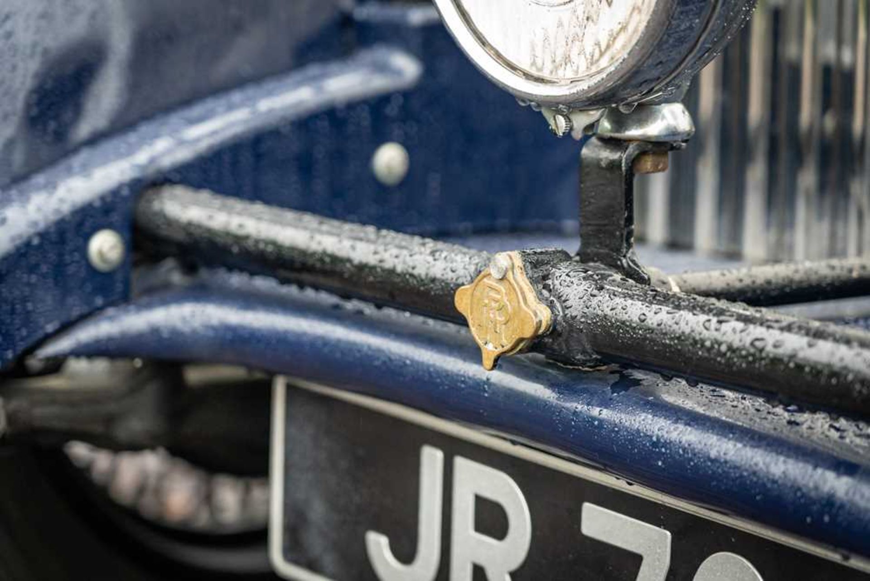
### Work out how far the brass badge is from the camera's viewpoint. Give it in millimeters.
roughly 1078 mm

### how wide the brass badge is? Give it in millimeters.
roughly 66 mm

